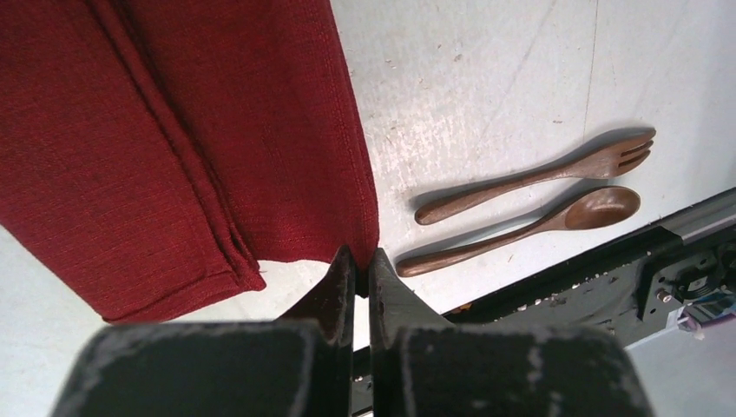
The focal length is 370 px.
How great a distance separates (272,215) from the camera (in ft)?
0.606

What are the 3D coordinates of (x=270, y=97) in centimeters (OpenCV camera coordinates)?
(-4.2, -4.7, 15.6)

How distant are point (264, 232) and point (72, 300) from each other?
0.099 meters

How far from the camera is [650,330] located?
35.7cm

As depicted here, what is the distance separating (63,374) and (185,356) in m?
0.240

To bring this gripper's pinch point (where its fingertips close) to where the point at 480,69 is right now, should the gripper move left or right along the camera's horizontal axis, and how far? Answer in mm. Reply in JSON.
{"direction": "right", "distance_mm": 55}

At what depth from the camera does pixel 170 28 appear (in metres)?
0.138

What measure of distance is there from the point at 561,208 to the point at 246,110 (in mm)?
195

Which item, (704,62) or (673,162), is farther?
(673,162)

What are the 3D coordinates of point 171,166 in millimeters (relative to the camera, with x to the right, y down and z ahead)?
(-87, -19, 162)

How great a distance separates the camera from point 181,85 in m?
0.150

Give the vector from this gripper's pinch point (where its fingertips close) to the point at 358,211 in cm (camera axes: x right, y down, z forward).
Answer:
(-0.2, -1.7, -1.4)

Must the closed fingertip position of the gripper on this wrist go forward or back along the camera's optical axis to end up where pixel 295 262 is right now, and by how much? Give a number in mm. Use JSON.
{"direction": "forward", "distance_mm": 58}

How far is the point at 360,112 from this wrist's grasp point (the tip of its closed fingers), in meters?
0.068

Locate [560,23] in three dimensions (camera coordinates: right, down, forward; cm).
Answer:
(9.2, -9.1, 18.0)

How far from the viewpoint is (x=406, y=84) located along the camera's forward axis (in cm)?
17.4

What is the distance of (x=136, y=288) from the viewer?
0.179 metres

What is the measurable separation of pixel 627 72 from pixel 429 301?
0.588 feet

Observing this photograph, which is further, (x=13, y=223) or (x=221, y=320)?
(x=221, y=320)

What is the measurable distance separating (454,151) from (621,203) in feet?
0.406

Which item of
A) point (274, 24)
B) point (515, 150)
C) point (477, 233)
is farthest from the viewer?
point (477, 233)

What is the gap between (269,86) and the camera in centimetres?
15.3

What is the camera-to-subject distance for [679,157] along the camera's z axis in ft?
0.828

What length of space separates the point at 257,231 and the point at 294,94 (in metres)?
0.075

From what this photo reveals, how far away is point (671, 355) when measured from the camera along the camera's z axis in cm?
39.1

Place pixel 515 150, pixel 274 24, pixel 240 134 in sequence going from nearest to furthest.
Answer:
pixel 274 24 < pixel 240 134 < pixel 515 150
